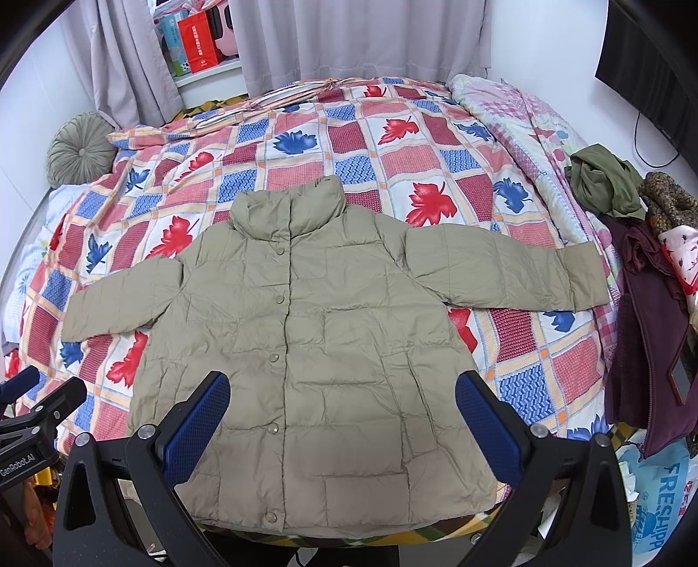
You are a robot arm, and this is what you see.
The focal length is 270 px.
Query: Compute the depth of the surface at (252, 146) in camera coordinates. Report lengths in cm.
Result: 61.9
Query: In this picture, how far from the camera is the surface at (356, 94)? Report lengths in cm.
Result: 74.3
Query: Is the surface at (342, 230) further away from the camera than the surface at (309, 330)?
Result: yes
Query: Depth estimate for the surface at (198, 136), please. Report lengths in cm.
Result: 70.8
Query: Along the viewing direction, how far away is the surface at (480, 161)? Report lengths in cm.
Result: 57.6
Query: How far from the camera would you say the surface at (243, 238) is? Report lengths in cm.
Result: 49.9
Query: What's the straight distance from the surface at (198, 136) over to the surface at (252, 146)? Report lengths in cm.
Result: 31.0
